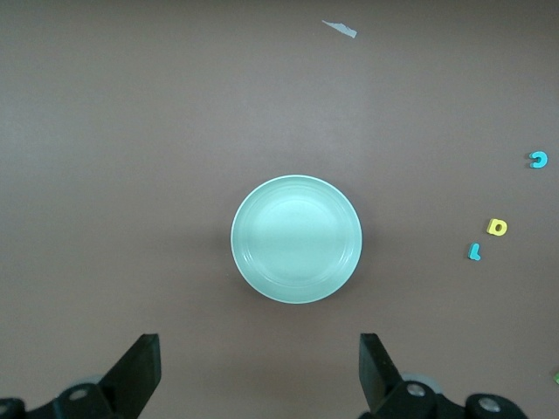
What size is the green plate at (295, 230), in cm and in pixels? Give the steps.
Physical span: about 19.6 cm
Opposite edges: (231, 239), (361, 239)
Span in pixels = 361 - 231 = 130 px
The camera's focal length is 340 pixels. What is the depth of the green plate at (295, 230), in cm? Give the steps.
Depth = focal length * physical span / span in pixels = 340 * 19.6 / 130 = 51.3 cm
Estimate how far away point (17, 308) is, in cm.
57.1
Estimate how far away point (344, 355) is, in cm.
55.4
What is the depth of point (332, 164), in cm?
52.0
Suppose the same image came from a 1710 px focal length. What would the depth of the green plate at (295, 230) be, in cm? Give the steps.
Depth = focal length * physical span / span in pixels = 1710 * 19.6 / 130 = 257.8 cm
